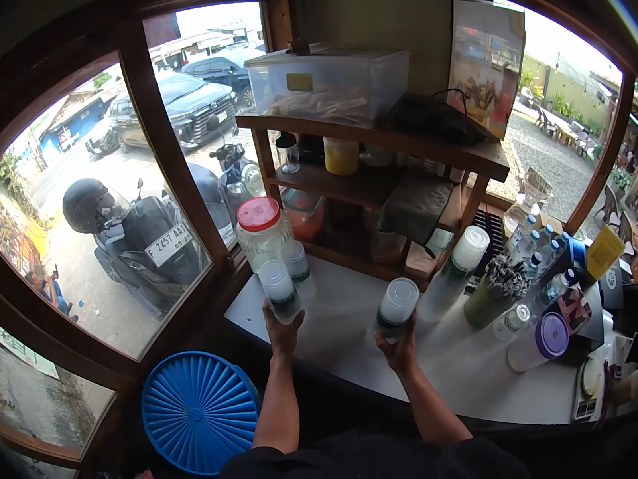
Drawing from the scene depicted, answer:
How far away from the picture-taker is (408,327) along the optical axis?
463 mm

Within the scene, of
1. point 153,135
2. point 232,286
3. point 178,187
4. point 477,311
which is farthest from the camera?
point 232,286

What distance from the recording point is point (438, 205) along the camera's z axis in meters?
0.527

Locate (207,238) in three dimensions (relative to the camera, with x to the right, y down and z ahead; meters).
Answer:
(-0.314, -0.003, 0.644)

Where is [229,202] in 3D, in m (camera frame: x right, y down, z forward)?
(-0.585, -0.238, 1.524)

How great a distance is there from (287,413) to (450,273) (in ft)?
1.489

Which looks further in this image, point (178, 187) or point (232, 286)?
point (232, 286)

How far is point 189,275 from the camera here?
116.9cm

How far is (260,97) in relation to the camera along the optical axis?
1.771ft

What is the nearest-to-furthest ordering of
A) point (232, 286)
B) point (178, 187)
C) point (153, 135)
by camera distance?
point (153, 135), point (178, 187), point (232, 286)

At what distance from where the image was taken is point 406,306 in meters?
0.404

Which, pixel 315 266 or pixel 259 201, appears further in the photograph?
pixel 315 266

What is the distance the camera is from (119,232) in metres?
0.951

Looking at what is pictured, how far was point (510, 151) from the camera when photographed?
3.494m

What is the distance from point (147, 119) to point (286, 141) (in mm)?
355

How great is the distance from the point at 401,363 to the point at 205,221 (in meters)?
0.598

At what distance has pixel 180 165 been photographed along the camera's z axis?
0.477 meters

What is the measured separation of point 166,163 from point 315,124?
1.085ft

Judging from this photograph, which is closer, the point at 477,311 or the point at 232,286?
the point at 477,311

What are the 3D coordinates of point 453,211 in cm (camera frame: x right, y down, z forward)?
(32.4, -6.6, 52.5)

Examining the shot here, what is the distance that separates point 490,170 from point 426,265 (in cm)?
35.5

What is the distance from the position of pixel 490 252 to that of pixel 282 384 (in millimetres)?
679

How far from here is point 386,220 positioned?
0.551 meters
